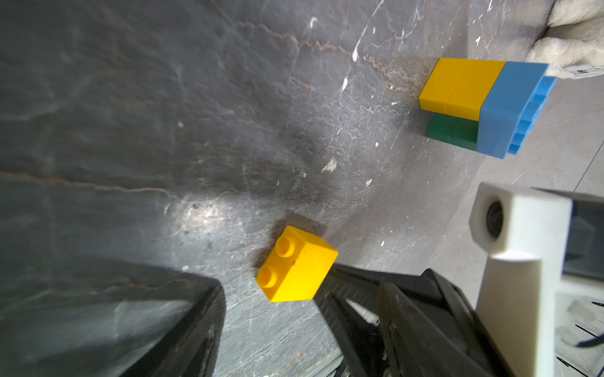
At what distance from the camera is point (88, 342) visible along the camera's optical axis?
6.7 cm

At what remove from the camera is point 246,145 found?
0.256ft

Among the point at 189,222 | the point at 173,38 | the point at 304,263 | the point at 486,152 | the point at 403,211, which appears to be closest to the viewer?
the point at 173,38

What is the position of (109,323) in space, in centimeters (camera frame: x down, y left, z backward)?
(4.4, 6.3, -6.9)

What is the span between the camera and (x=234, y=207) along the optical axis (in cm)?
8.4

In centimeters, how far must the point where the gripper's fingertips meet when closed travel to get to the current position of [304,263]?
1.6

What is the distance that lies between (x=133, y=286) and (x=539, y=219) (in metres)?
0.15

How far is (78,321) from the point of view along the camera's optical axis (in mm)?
63

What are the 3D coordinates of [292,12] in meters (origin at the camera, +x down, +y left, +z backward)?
(-0.052, 0.003, -0.070)

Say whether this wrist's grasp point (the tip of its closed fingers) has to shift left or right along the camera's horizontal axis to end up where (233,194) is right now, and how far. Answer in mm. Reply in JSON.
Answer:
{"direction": "left", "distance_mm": 27}

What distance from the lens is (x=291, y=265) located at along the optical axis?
10.2cm

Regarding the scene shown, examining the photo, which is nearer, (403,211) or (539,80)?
(539,80)

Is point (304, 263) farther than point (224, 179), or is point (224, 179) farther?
point (304, 263)

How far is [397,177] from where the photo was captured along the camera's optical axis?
0.19 m

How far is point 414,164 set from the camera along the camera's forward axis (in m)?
0.21

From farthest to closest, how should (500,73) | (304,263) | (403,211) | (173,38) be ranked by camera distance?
(403,211) > (500,73) > (304,263) > (173,38)

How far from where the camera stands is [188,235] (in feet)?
0.25

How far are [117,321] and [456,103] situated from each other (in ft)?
0.66

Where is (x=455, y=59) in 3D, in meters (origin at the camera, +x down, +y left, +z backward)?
(-0.079, -0.108, -0.148)

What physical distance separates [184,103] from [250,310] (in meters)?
0.10

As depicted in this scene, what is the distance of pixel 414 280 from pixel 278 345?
0.351 feet

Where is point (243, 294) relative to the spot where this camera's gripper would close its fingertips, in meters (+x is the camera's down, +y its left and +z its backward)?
(0.005, 0.030, -0.013)

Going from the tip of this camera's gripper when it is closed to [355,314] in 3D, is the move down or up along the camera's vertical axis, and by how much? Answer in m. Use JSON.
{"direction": "down", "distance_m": 0.023}

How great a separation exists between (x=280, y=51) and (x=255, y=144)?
0.103ft

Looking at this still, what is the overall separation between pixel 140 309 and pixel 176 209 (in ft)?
0.12

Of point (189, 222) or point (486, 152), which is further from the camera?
point (486, 152)

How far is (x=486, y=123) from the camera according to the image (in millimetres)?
137
